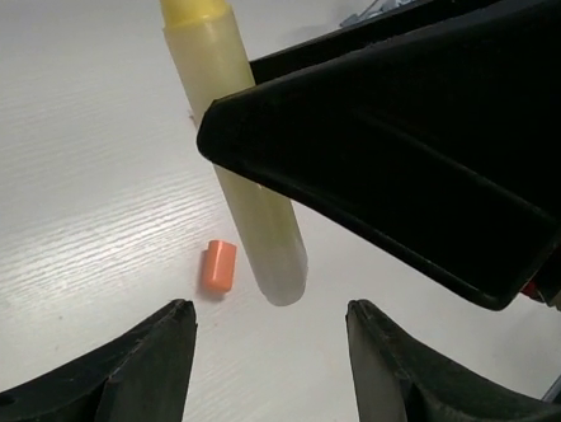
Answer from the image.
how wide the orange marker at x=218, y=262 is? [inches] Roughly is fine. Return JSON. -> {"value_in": 1}
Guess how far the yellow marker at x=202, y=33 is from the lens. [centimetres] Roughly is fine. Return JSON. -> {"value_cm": 10}
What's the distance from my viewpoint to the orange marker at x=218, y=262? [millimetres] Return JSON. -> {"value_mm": 393}
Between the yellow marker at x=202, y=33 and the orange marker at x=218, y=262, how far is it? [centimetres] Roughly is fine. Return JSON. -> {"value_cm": 29}
